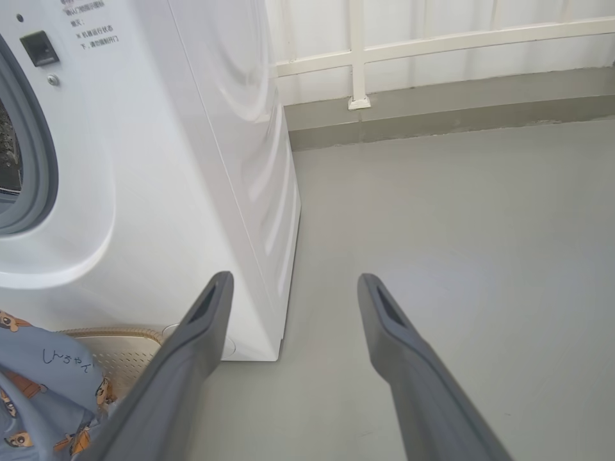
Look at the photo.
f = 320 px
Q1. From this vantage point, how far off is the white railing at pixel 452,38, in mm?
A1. About 919 millimeters from the camera.

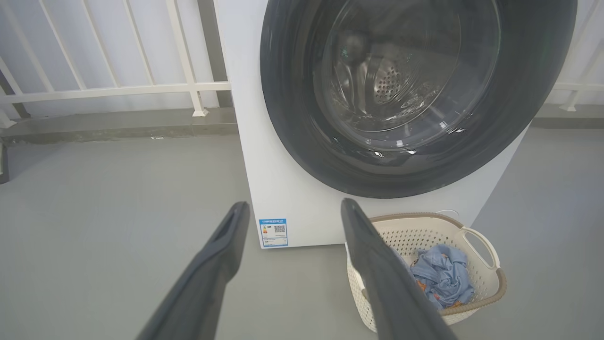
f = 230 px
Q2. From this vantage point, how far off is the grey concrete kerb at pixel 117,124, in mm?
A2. About 1105 millimeters from the camera.

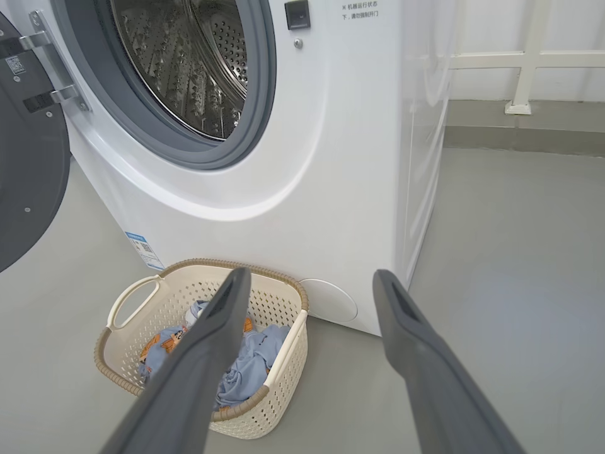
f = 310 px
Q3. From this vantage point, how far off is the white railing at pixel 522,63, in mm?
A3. About 863 millimeters from the camera.

